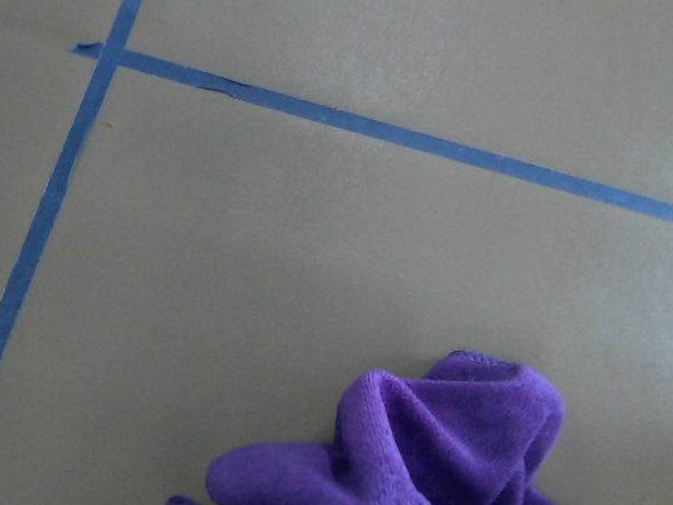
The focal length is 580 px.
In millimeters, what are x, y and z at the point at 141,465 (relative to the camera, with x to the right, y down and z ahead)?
(-83, 91, 247)

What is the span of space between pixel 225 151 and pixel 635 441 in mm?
244

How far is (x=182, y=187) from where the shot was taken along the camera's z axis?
0.921 feet

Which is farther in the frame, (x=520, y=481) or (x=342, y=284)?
(x=342, y=284)

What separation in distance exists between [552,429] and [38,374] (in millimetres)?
227

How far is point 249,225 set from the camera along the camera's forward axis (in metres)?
0.281

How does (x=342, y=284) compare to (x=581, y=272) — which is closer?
(x=342, y=284)

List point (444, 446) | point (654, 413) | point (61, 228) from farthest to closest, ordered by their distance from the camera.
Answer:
point (654, 413) → point (61, 228) → point (444, 446)

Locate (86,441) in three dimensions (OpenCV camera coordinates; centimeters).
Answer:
(-10.6, 8.0, 24.6)

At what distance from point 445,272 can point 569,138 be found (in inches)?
4.20

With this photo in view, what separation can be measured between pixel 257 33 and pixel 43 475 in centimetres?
23.3

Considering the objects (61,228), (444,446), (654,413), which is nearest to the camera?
(444,446)

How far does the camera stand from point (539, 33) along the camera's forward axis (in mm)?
336

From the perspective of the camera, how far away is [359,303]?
0.919ft

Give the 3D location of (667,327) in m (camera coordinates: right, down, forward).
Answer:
(0.169, 0.038, 0.302)

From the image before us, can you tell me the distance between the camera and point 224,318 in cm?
26.8

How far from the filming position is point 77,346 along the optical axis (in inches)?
10.05

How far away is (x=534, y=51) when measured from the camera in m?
0.332

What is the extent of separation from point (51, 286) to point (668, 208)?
1.035ft

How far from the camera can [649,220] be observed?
12.44 inches

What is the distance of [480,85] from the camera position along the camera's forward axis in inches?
12.63

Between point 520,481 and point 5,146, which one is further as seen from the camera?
point 5,146

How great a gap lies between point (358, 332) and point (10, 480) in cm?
16.0
